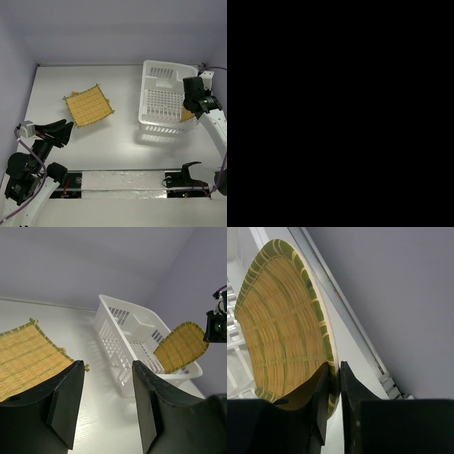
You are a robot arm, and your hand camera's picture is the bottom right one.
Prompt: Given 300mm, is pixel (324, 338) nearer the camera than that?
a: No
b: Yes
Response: b: Yes

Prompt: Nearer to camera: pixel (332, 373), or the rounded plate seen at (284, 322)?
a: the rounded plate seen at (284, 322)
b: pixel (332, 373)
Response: b: pixel (332, 373)

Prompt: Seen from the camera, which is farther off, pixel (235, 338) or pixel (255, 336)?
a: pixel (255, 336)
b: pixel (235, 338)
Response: b: pixel (235, 338)

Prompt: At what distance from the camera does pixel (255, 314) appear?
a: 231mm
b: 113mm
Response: a: 231mm

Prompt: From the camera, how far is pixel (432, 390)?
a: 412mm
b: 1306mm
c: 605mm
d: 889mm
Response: a: 412mm

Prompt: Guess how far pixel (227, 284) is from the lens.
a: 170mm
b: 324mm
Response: b: 324mm

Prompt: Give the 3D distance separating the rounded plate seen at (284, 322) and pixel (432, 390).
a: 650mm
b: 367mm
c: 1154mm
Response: b: 367mm

